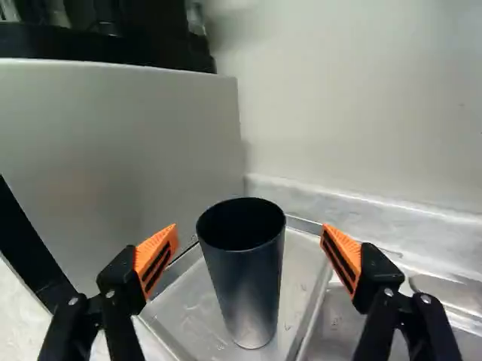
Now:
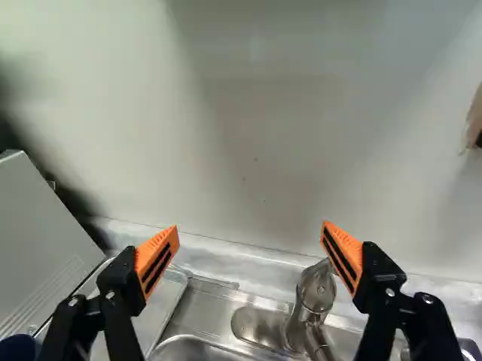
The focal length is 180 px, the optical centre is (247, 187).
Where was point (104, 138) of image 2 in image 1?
[297, 75]
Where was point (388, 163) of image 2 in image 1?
out of view
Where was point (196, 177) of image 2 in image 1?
[392, 108]
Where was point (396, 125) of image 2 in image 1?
out of view
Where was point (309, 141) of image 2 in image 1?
out of view
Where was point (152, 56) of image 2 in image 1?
out of view
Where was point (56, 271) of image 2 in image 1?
[221, 194]
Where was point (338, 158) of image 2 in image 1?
out of view
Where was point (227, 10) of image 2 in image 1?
out of view
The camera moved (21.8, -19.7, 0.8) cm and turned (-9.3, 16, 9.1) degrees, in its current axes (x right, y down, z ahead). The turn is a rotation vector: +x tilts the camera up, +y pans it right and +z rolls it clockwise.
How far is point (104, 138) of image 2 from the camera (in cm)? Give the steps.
Match in image 1: (297, 75)
Lens distortion: small
Without the rotation = (297, 75) rotated by (9.3, -16, -9.1) degrees = (226, 30)
Disparity in x = 226 − 104 = 122 px
Pixels from centre = 226 − 247 = -21 px
Depth = (focal length × move right − pixels from centre × move ahead) / disparity = (180 × 21.8 − (-21) × 0.8) / 122 = (3924 − (-16.8)) / 122 = 3940.8 / 122 = 32.3 cm
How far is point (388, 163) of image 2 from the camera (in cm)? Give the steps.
Match in image 1: out of view, so can't triangulate
Depth ≈ 22.5 cm
